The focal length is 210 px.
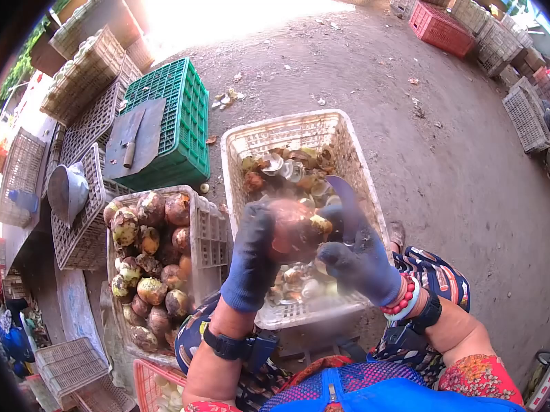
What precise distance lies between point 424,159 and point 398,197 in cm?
27.3

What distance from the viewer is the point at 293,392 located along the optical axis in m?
0.22

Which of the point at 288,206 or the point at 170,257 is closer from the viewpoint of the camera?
the point at 288,206

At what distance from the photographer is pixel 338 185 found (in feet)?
0.73

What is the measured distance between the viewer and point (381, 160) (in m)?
0.80

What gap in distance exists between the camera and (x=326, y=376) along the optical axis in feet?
0.78

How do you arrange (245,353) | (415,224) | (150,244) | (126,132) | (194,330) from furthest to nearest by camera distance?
(415,224)
(126,132)
(150,244)
(194,330)
(245,353)

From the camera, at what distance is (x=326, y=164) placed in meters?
0.73

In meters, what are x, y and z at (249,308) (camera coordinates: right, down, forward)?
(-0.037, 0.138, 0.262)

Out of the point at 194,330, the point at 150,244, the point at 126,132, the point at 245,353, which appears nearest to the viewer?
the point at 245,353

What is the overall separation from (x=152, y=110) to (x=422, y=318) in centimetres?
94.2

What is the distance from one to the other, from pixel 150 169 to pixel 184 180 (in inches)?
6.71

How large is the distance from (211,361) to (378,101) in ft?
3.79

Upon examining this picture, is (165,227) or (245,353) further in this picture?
(165,227)

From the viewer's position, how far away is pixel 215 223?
0.68 m

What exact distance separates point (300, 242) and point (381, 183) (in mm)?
690

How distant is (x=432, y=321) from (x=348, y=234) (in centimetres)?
18.5

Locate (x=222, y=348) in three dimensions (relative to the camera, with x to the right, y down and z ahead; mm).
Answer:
(-75, 188, 232)

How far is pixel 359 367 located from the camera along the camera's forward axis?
0.24 meters

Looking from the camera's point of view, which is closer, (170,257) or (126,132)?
(170,257)

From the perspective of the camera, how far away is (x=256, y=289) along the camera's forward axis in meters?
0.26

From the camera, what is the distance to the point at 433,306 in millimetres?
205

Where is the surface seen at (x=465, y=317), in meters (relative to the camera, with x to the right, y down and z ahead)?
(0.275, 0.160, 0.180)
